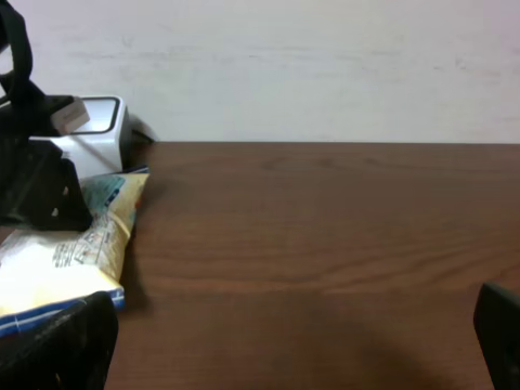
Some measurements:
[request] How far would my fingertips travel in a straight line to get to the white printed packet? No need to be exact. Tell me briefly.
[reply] 26cm in a straight line.
